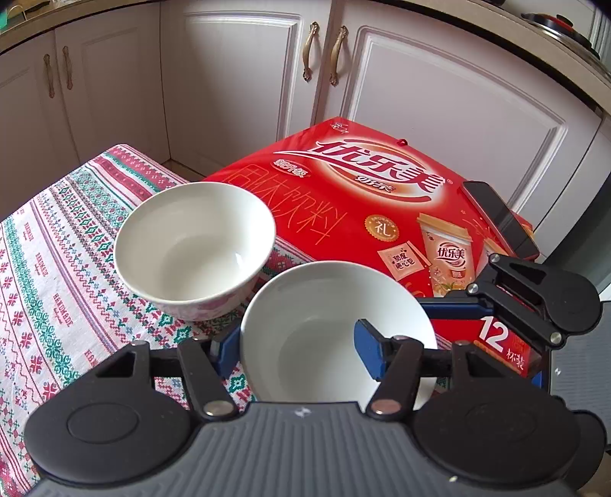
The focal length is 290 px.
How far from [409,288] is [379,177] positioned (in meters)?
0.177

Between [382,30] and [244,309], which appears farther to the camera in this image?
[382,30]

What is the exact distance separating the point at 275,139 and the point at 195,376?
74.6cm

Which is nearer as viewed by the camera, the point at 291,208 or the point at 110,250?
the point at 110,250

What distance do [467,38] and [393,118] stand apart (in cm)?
24.9

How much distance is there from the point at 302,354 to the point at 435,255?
209 mm

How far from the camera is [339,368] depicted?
162 millimetres

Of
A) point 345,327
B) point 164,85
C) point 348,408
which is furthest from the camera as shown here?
point 164,85

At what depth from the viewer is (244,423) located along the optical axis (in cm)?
5.4

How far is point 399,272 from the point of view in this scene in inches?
10.60

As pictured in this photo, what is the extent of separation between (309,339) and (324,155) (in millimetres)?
291

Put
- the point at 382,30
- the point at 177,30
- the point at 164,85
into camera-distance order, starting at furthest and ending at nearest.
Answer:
the point at 164,85 → the point at 177,30 → the point at 382,30

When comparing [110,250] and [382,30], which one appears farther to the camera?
[382,30]

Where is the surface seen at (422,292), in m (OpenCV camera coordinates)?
(0.116, 0.034, 0.258)

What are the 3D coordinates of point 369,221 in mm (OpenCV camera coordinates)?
(74, -39, 308)

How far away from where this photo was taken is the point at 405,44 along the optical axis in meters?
0.413

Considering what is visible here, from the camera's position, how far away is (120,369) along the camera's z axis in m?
0.076

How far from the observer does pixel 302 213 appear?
299 millimetres

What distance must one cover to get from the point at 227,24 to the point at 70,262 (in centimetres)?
70.7

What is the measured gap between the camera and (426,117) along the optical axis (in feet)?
1.617

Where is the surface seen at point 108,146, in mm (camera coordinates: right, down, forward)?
(-677, -386, 770)

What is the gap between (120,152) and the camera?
0.324 m

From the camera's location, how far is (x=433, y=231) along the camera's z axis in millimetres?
320
